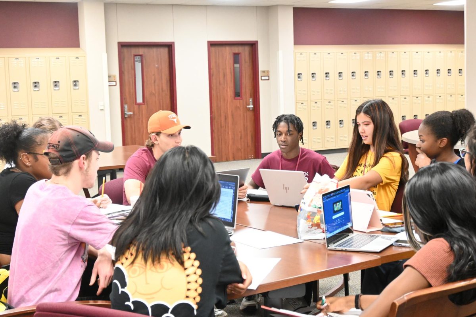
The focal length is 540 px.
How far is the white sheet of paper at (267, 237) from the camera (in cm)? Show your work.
Edge pixels: (235, 231), (302, 242)
Physical span ~ 32.7 cm
Apparent span = sqrt((302 - 235)**2 + (242 - 231)**2) = 68 px
Depth = focal length * physical span / apparent span = 540 * 32.7 / 68 = 259.7 cm
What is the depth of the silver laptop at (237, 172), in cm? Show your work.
Edge pixels: (217, 172), (249, 168)
Physical span ~ 19.7 cm
Apparent span = sqrt((249 - 217)**2 + (172 - 168)**2) = 32 px
Depth = focal length * physical span / apparent span = 540 * 19.7 / 32 = 332.4 cm
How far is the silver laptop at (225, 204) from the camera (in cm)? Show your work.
Edge pixels: (234, 175), (229, 235)
Physical span ~ 30.9 cm
Apparent span = sqrt((234 - 229)**2 + (235 - 175)**2) = 60 px
Depth = focal length * physical span / apparent span = 540 * 30.9 / 60 = 278.1 cm
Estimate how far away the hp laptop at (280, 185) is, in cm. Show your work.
Edge pixels: (263, 183), (307, 183)
Physical span ~ 26.7 cm
Apparent span = 307 - 263 = 44 px
Depth = focal length * physical span / apparent span = 540 * 26.7 / 44 = 327.7 cm
